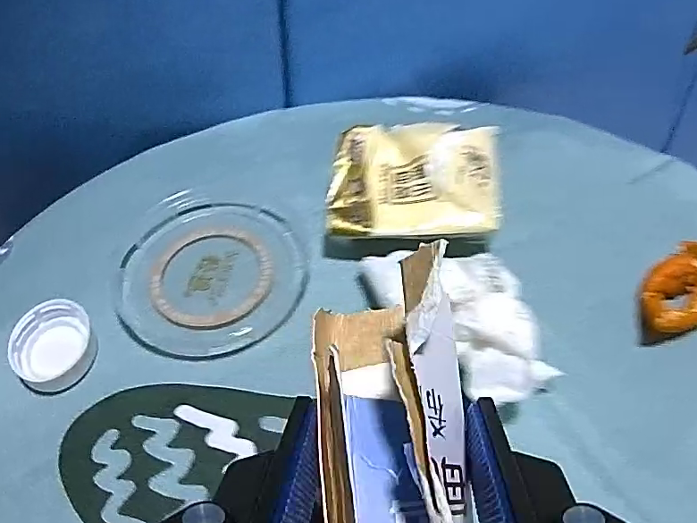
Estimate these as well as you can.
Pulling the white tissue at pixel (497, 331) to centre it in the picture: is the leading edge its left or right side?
left
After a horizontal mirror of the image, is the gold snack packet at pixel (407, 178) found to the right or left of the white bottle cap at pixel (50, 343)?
left
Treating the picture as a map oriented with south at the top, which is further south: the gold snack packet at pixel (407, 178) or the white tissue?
the gold snack packet
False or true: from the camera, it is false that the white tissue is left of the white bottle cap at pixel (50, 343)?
true
